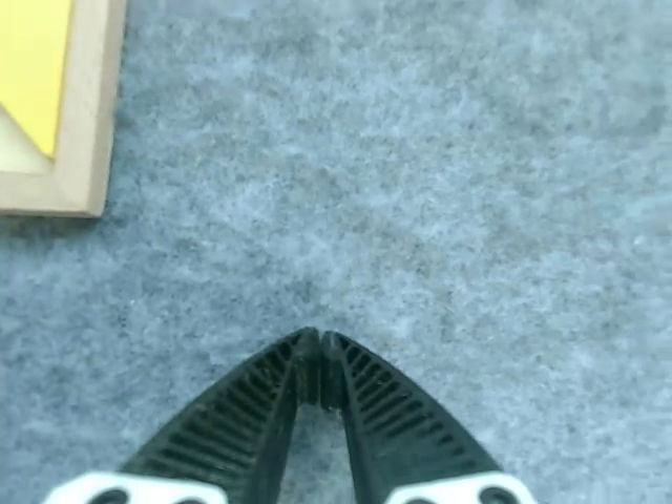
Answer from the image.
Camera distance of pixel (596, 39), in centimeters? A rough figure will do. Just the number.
13

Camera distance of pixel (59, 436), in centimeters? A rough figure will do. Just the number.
12

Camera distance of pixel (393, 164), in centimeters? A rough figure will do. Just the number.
12

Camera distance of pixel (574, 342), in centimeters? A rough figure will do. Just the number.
12

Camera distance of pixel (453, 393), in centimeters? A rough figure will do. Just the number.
12

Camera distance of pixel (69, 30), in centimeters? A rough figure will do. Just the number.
12

